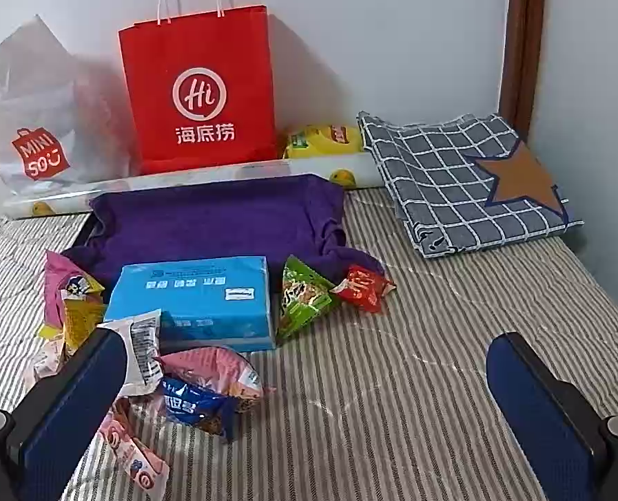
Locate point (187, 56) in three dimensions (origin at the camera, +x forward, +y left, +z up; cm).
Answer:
(55.5, 17.9, 28.0)

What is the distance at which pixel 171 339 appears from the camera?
372 mm

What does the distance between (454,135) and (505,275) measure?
30.2 cm

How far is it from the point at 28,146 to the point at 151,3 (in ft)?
1.024

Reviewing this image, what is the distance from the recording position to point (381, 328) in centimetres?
41.5

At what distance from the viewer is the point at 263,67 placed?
1.872 feet

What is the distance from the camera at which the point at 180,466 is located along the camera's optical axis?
29.6 centimetres

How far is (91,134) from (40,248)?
0.646 feet

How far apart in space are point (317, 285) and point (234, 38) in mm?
378

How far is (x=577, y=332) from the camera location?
383 mm

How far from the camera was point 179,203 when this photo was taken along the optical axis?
0.606 meters

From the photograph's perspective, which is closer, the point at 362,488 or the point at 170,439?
the point at 362,488

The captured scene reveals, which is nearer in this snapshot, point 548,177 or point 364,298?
point 364,298

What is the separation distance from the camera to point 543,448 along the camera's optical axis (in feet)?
0.245

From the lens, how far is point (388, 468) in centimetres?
29.4

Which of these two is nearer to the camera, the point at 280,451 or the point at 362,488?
the point at 362,488

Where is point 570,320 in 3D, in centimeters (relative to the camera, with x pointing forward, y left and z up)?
(39.8, -28.5, -8.2)

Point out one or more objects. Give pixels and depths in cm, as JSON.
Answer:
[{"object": "red packet", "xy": [364, 288], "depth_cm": 42.4}, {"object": "checked cloth", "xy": [464, 178], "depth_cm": 59.5}, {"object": "green packet", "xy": [302, 295], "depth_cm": 39.1}]
